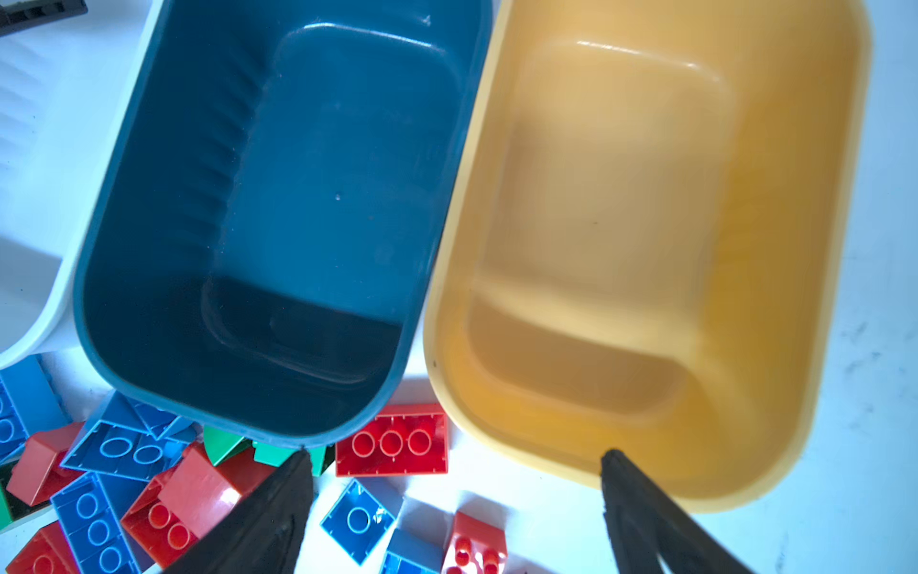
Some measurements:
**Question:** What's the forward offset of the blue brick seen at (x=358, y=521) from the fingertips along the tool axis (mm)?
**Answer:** 50 millimeters.

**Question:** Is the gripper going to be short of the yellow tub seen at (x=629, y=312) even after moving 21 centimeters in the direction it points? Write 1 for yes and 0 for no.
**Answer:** 0

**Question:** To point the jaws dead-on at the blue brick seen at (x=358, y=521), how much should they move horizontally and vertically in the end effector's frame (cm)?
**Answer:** Left by 5.8 centimeters / down by 11.8 centimeters.

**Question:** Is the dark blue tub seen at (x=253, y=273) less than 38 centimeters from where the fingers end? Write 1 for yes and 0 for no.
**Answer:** 1

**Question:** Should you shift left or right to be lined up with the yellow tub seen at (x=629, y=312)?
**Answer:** Right.

